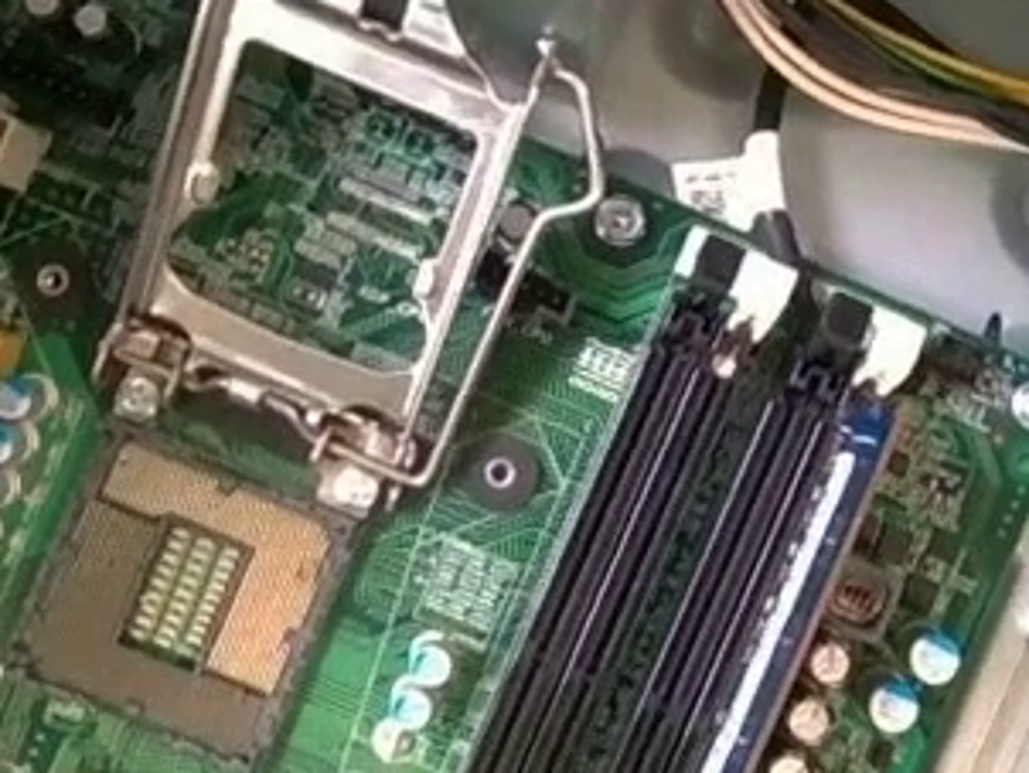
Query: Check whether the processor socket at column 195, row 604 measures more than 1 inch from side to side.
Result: yep
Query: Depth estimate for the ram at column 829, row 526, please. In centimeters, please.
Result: 19.6 centimeters from the camera.
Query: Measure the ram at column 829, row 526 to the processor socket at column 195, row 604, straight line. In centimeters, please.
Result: Looks like 9.8 centimeters.
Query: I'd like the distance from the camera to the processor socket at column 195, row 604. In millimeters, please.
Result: I'd say 209 millimeters.
